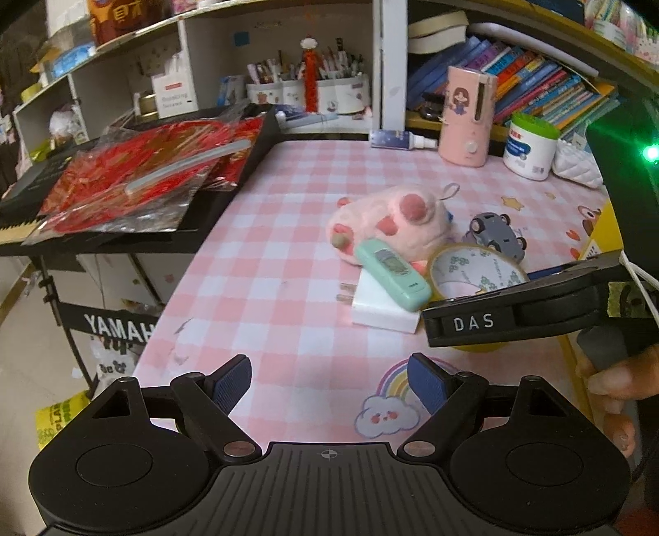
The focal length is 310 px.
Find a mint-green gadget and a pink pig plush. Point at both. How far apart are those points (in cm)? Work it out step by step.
Mint-green gadget: at (396, 276), depth: about 21.7 cm
Pink pig plush: at (406, 216), depth: about 23.4 cm
Difference across the image: about 4.9 cm
Depth difference = 23.4 - 21.7 = 1.7 cm
Straight-line distance = sqrt(difference across the image^2 + depth difference^2) = sqrt(4.9^2 + 1.7^2) = 5.2 cm
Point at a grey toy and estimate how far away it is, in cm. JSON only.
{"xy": [490, 229], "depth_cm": 25.7}
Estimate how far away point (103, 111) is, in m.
0.62
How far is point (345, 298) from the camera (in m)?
0.27
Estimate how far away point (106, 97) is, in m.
0.61
